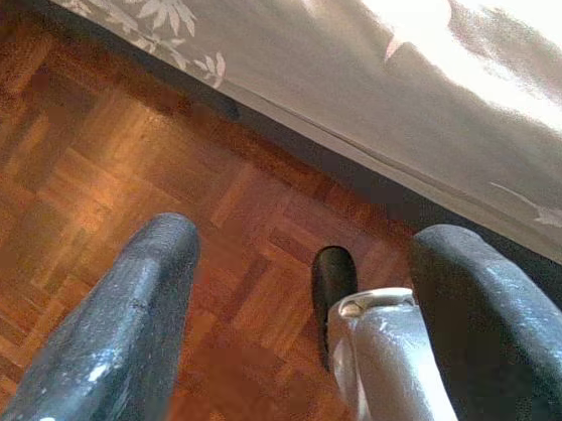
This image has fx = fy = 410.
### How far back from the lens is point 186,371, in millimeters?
Roughly 688 millimeters from the viewpoint.

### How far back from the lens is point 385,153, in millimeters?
Roughly 405 millimeters from the viewpoint.

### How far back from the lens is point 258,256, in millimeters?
Roughly 685 millimeters from the viewpoint.

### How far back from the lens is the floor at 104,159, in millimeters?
Roughly 710 millimeters from the viewpoint.

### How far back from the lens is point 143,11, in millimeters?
Roughly 417 millimeters from the viewpoint.

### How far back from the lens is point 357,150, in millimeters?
Roughly 437 millimeters from the viewpoint.

